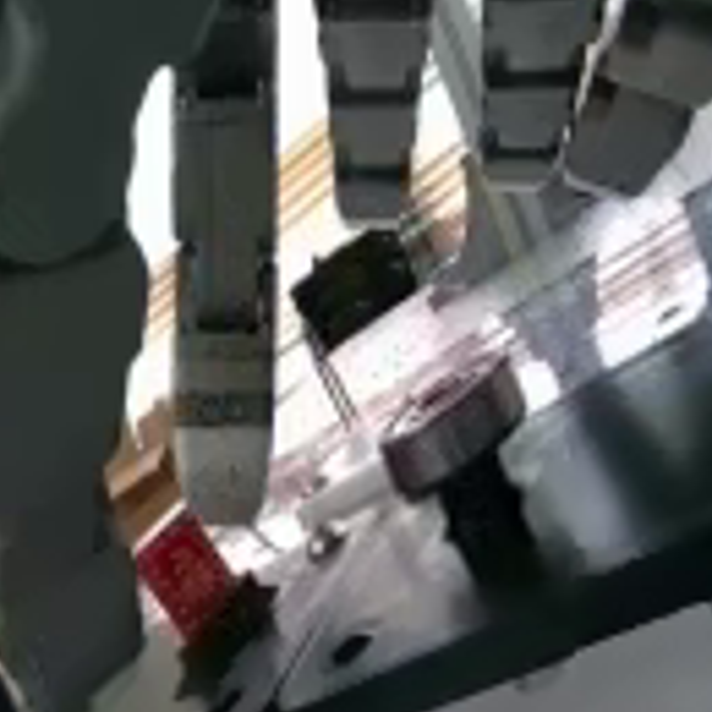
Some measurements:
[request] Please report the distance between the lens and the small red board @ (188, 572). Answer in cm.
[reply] About 14.7 cm
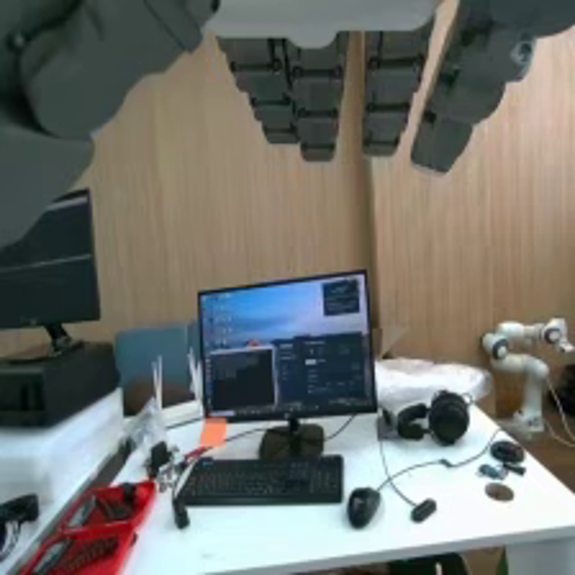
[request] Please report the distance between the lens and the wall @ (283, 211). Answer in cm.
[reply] About 277.0 cm
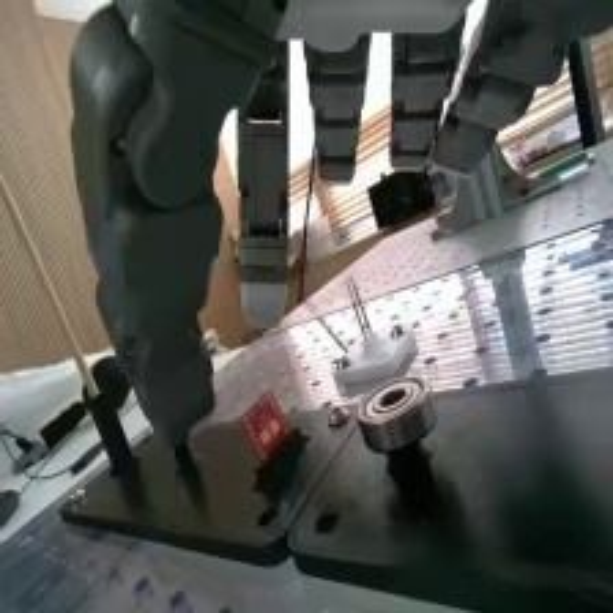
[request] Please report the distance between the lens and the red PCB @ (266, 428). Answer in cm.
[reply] About 15.4 cm
